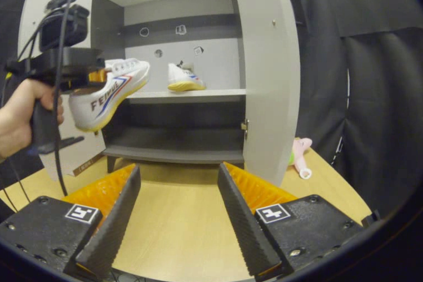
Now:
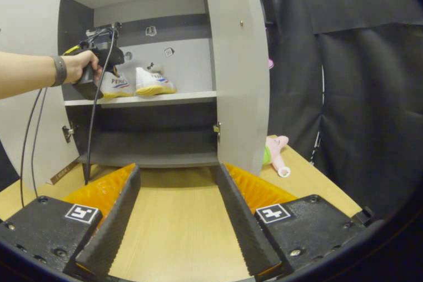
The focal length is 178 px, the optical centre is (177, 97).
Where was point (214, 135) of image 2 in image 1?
[241, 133]
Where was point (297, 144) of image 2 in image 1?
[320, 147]
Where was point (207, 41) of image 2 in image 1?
[236, 41]
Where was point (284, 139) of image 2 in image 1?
[308, 141]
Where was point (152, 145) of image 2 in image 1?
[179, 141]
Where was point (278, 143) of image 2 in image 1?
[301, 145]
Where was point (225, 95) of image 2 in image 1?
[254, 93]
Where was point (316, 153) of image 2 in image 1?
[337, 158]
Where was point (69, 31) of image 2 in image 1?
[101, 27]
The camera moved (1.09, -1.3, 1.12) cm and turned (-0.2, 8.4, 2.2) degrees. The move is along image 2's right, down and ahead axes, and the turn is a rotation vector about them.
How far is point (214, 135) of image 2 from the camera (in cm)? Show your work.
Match in image 1: (241, 133)
Lens distortion: too large to triangulate
Depth by eye: about 60.6 cm
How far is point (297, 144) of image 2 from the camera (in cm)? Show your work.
Match in image 1: (320, 147)
Lens distortion: too large to triangulate
Depth by eye: about 97.1 cm
